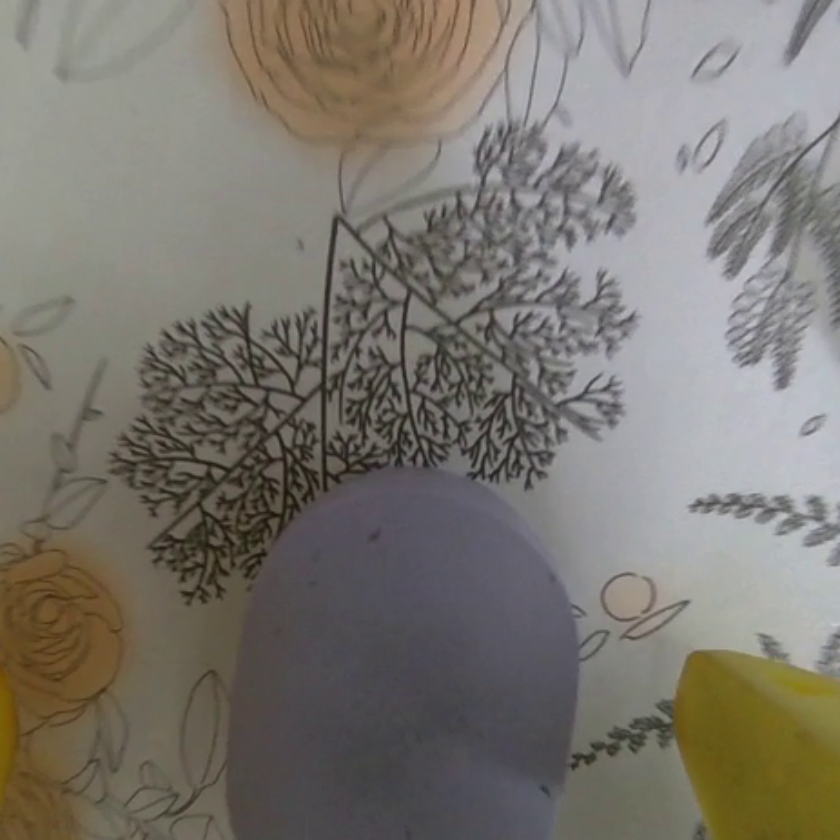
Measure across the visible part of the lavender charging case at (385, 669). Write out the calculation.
True size ≈ 3.9 cm
Edges: (236, 669), (577, 669)
Size in pixels = 577 − 236 = 341 px
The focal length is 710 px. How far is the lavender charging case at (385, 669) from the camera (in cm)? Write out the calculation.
Depth = focal length × true size / size in pixels = 710 × 3.9 / 341 = 8.1 cm
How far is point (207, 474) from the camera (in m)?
0.107
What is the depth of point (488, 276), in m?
0.098
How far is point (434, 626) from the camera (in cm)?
7.9
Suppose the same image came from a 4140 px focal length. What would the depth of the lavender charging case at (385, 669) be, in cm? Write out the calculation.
Depth = focal length × true size / size in pixels = 4140 × 3.9 / 341 = 47.3 cm
